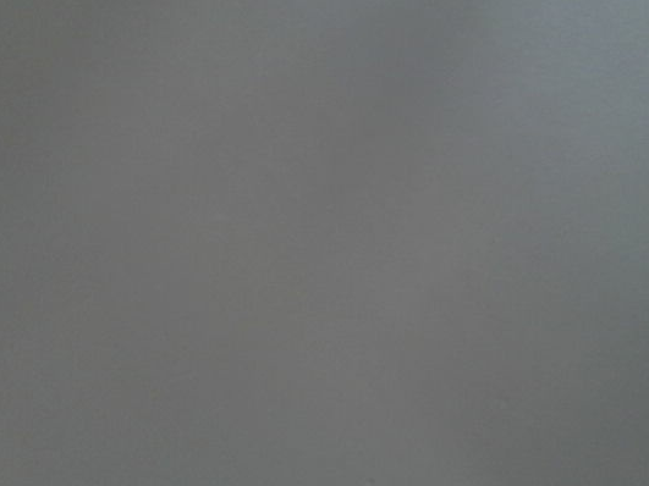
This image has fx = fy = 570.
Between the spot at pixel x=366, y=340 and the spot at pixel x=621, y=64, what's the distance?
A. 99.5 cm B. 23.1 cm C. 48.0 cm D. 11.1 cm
B
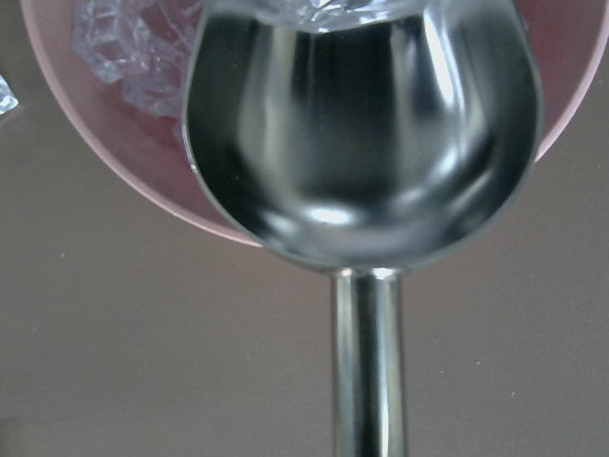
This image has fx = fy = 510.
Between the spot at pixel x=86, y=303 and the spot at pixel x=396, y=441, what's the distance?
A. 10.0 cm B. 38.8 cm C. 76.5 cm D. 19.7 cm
D
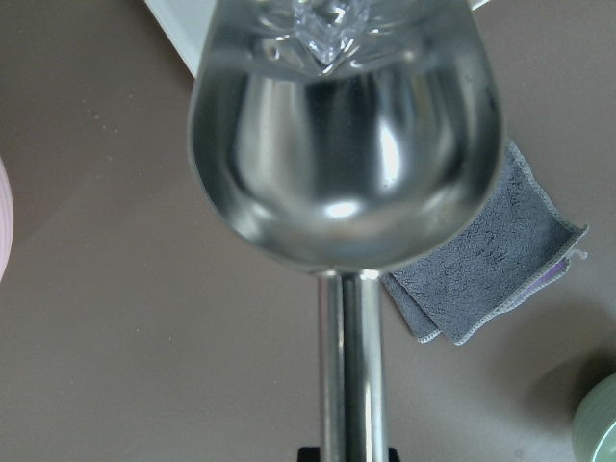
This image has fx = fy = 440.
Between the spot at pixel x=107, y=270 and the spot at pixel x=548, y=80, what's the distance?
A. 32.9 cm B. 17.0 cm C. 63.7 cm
A
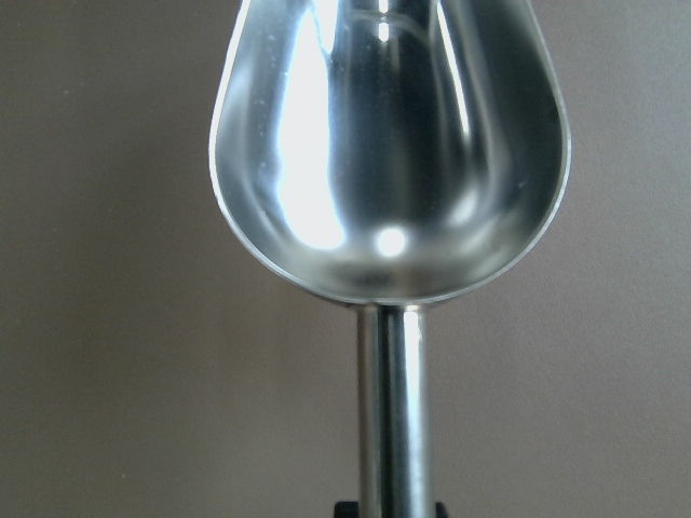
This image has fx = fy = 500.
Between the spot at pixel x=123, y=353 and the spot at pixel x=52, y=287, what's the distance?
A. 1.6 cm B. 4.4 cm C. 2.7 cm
B
